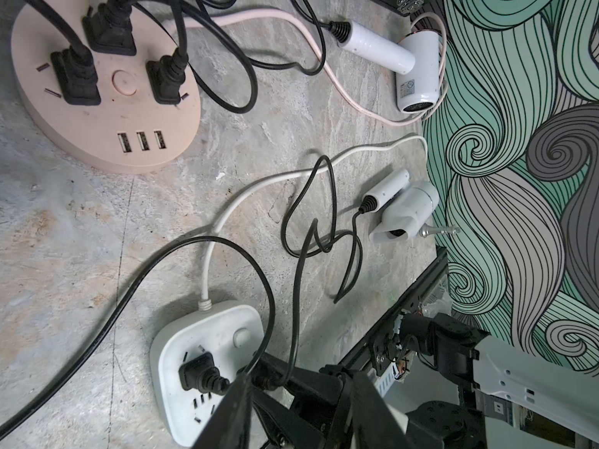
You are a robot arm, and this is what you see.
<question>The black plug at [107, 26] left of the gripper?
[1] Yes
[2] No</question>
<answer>[1] Yes</answer>
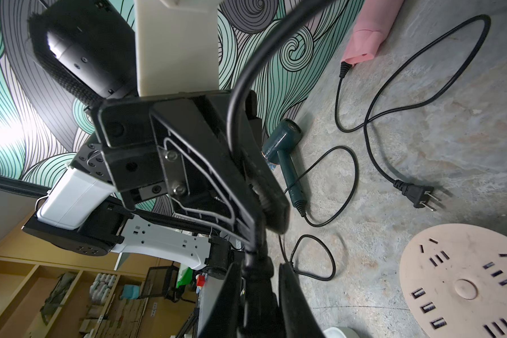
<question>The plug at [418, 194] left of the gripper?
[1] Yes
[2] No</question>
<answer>[2] No</answer>
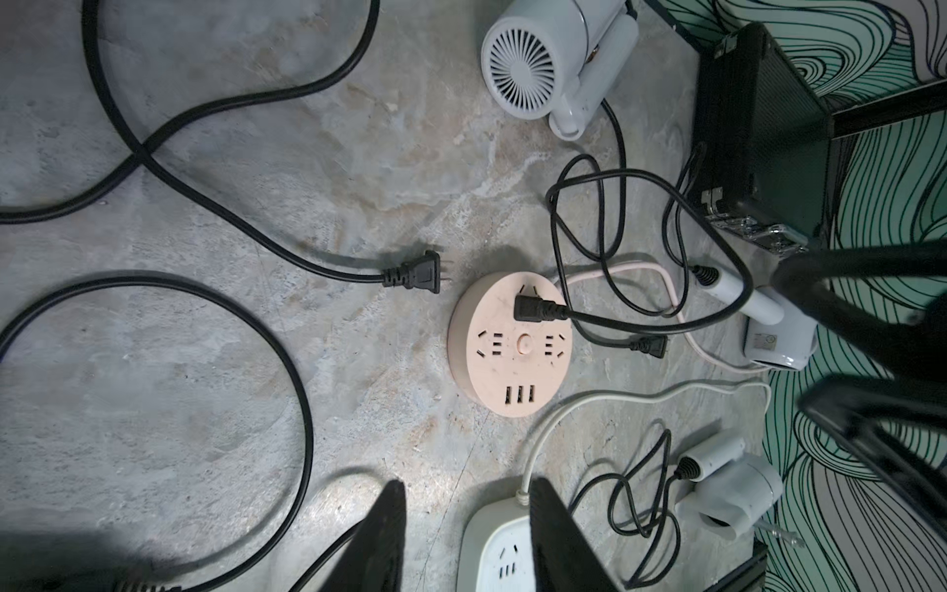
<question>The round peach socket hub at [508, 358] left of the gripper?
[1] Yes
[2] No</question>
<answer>[2] No</answer>
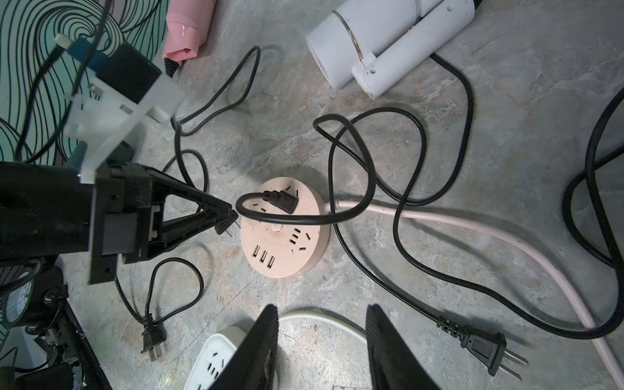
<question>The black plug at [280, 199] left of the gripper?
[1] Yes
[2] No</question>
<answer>[1] Yes</answer>
